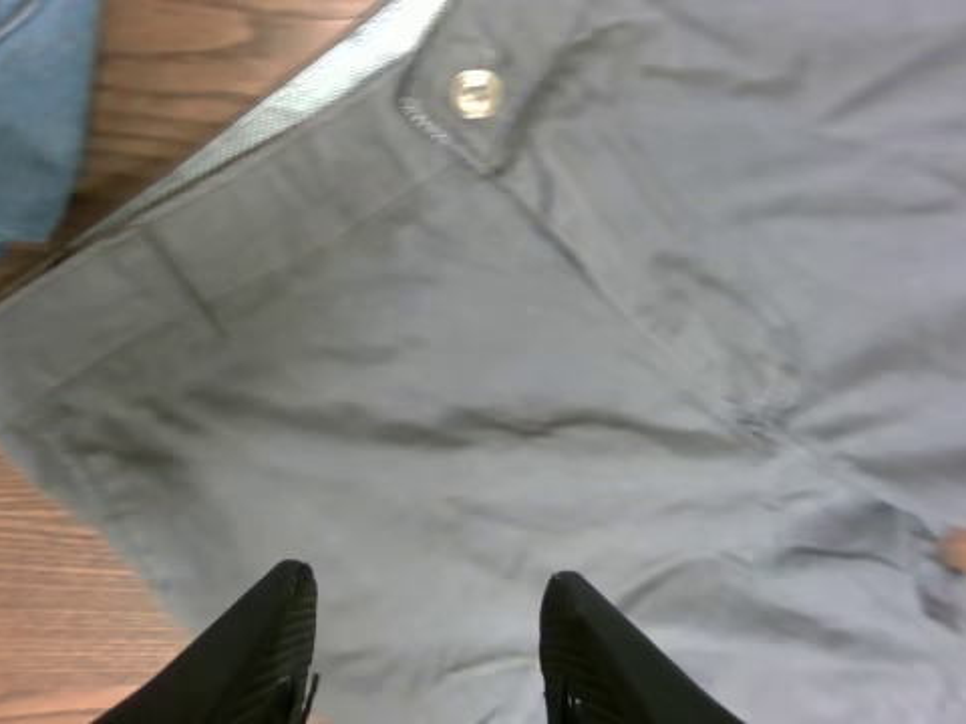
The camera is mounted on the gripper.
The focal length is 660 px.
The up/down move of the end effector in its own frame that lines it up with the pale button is 6.0 cm up.
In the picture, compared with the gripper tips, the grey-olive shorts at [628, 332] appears higher.
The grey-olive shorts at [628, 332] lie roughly 19.8 cm from the fingertips.
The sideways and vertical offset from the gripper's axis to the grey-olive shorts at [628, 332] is 8.1 cm right and 3.5 cm down.
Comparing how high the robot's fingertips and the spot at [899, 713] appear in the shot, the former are higher.
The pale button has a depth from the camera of 22.4 cm.
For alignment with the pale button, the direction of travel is right.
